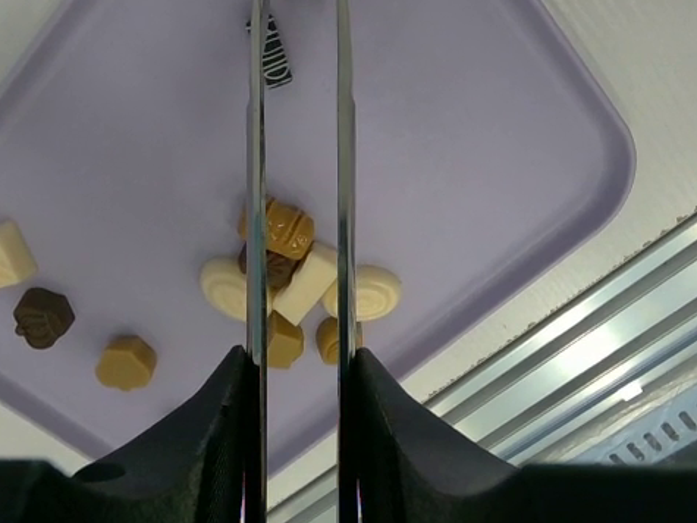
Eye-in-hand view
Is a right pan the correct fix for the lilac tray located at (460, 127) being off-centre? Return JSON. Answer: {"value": "yes"}
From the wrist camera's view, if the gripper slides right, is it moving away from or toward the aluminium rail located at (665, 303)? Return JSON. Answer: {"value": "toward"}
